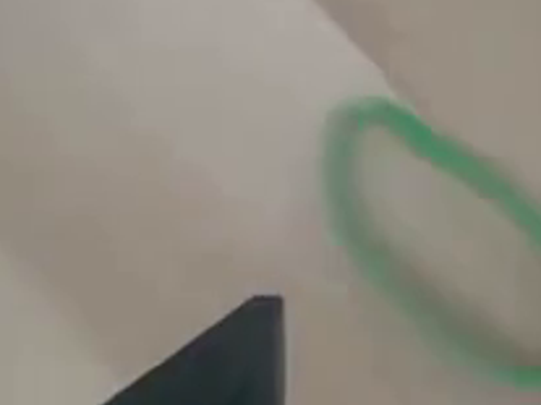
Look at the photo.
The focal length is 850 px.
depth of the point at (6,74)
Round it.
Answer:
Around 20 cm.
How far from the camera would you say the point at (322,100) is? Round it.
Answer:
Around 19 cm.
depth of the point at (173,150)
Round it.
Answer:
Around 20 cm.
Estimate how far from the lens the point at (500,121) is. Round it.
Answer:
Around 19 cm.
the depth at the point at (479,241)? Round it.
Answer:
Around 19 cm.
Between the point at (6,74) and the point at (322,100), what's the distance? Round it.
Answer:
Around 7 cm.
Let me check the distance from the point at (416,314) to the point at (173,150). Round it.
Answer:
Around 7 cm.
